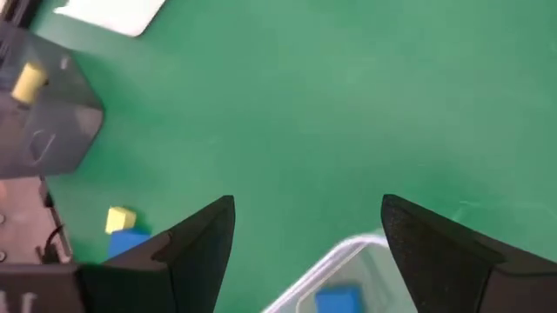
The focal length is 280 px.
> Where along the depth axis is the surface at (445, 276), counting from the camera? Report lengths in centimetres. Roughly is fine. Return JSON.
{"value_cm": 7}
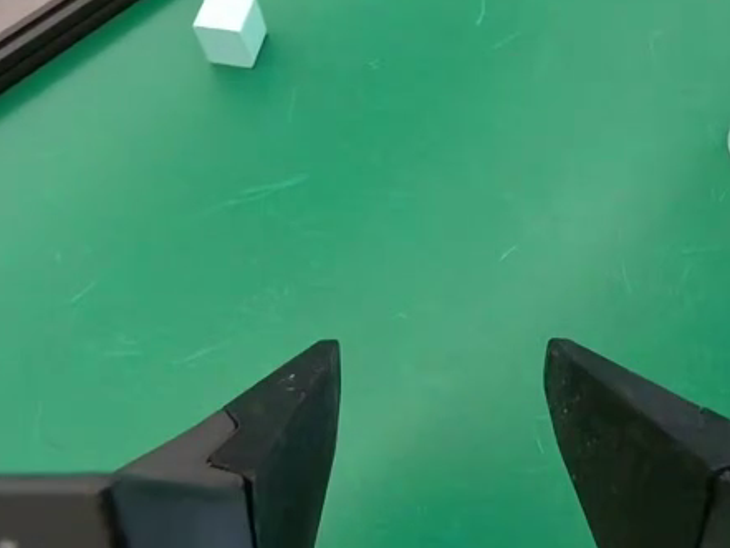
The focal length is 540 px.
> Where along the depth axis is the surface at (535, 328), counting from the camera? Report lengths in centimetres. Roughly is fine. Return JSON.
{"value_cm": 26}
